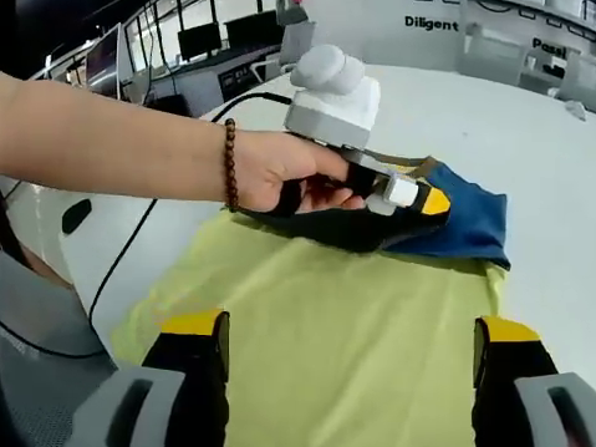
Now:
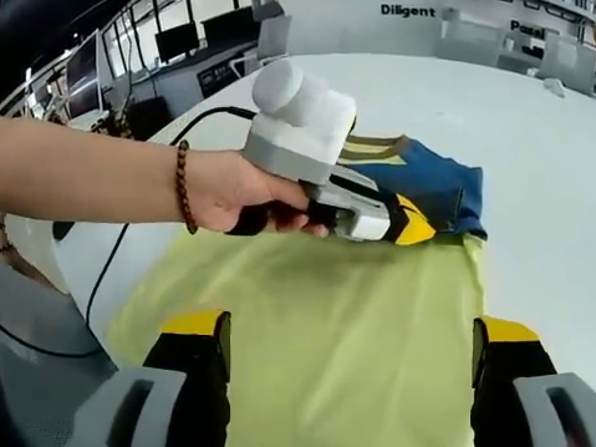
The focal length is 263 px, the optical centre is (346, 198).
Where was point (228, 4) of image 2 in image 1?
[252, 7]
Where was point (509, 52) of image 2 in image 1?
[530, 71]
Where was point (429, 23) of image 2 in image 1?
[452, 37]
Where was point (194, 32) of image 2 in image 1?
[217, 33]
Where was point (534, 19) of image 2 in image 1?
[556, 37]
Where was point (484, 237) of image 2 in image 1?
[507, 267]
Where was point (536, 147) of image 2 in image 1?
[558, 173]
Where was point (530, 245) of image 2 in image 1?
[548, 275]
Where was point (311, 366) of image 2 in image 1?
[329, 387]
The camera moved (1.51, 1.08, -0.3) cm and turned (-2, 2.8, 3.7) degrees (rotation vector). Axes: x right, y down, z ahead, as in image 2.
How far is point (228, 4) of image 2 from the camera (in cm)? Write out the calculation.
Same point in image 1: (252, 7)
Lens distortion: too large to triangulate
Depth ≈ 276.7 cm
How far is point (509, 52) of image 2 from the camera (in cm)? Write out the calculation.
Same point in image 1: (530, 71)
Lens distortion: too large to triangulate
Depth ≈ 152.1 cm
